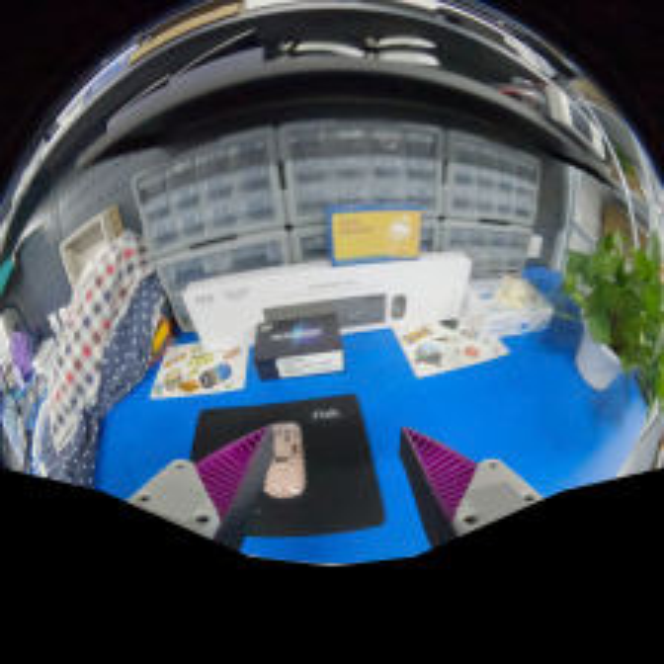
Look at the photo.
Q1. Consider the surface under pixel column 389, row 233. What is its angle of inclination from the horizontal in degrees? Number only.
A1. 89

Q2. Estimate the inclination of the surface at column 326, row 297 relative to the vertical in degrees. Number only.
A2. 1

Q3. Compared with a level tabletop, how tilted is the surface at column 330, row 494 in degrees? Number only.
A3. 0

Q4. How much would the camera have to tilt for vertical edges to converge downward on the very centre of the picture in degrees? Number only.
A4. 51

